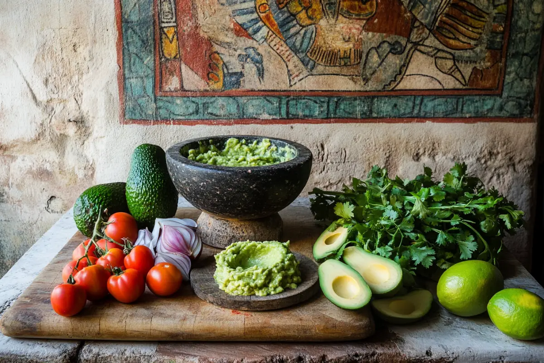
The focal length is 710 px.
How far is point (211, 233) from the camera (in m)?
0.92
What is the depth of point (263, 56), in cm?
110.7
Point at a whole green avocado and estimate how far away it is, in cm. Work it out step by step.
Location: (150, 186)
Endpoints: (146, 144), (152, 228)
Apparent size = sqrt((152 - 146)^2 + (228 - 144)^2) = 84 px
True size ≈ 11.2 cm
Distance = focal length * true size / apparent size = 710 * 11.2 / 84 = 94.7 cm
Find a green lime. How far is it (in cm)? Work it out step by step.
Location: (469, 287)
Endpoints: (438, 301), (500, 272)
Apparent size = sqrt((500 - 438)^2 + (301 - 272)^2) = 68 px
True size ≈ 7.4 cm
Distance = focal length * true size / apparent size = 710 * 7.4 / 68 = 77.3 cm
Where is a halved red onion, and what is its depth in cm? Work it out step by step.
Location: (183, 232)
Endpoints: (155, 223), (202, 247)
Apparent size = sqrt((202 - 155)^2 + (247 - 223)^2) = 53 px
True size ≈ 6.5 cm
Distance = focal length * true size / apparent size = 710 * 6.5 / 53 = 87.1 cm
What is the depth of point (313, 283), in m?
0.81
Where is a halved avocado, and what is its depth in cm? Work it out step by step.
Location: (403, 306)
Endpoints: (375, 312), (432, 302)
Apparent size = sqrt((432 - 375)^2 + (312 - 302)^2) = 58 px
True size ≈ 6.4 cm
Distance = focal length * true size / apparent size = 710 * 6.4 / 58 = 78.3 cm
